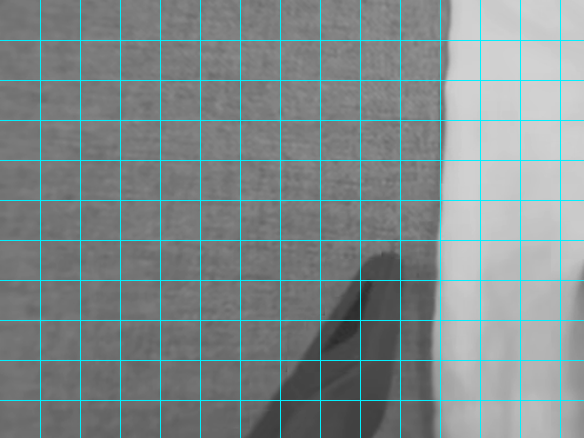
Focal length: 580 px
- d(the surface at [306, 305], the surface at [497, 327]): 32 mm
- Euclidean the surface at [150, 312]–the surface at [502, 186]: 61 mm
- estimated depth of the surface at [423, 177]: 99 mm
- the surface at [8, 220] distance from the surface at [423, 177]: 64 mm
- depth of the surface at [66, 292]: 97 mm
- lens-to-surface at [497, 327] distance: 91 mm
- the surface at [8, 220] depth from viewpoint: 101 mm
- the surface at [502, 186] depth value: 98 mm
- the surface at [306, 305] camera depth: 93 mm
